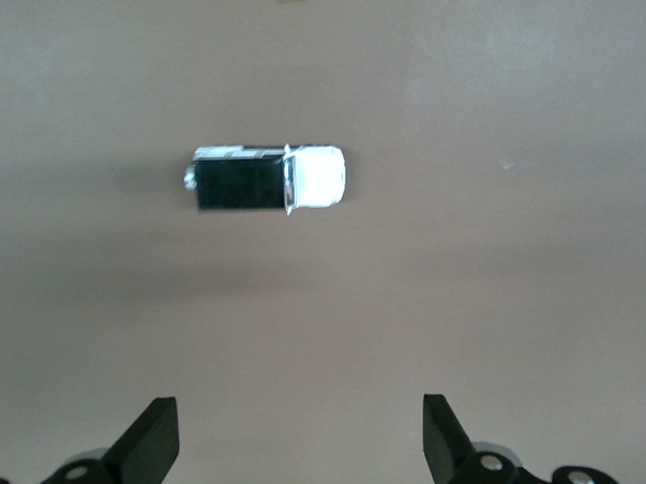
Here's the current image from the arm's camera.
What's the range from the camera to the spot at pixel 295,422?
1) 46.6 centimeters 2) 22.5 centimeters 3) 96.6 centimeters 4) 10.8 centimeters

1) 46.6 centimeters

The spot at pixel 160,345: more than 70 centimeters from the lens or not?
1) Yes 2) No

2) No

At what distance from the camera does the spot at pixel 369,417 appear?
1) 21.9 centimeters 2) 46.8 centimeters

2) 46.8 centimeters

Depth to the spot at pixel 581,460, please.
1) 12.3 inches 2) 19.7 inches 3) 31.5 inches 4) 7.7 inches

2) 19.7 inches

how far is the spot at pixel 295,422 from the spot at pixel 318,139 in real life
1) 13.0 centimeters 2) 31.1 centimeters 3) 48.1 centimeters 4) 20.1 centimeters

2) 31.1 centimeters

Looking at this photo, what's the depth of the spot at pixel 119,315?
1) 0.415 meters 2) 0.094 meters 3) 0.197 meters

1) 0.415 meters

